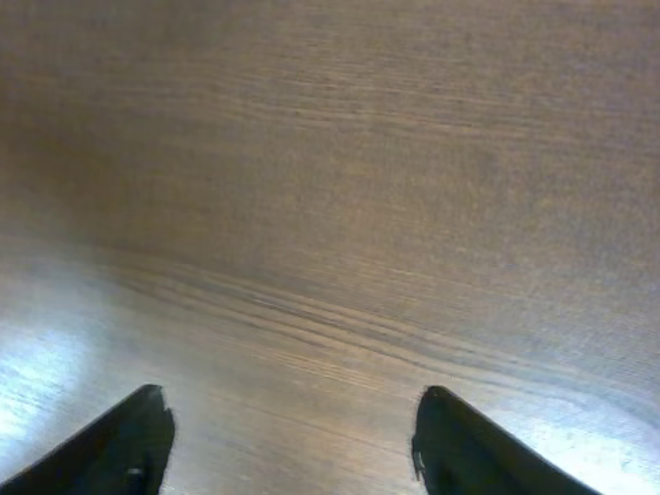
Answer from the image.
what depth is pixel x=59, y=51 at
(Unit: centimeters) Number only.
39.9
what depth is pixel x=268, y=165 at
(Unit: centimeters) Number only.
36.4
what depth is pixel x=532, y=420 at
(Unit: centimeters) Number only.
33.2
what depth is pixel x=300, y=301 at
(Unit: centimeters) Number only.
36.2
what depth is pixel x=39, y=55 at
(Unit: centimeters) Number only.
40.4
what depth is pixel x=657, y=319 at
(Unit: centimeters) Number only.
31.5
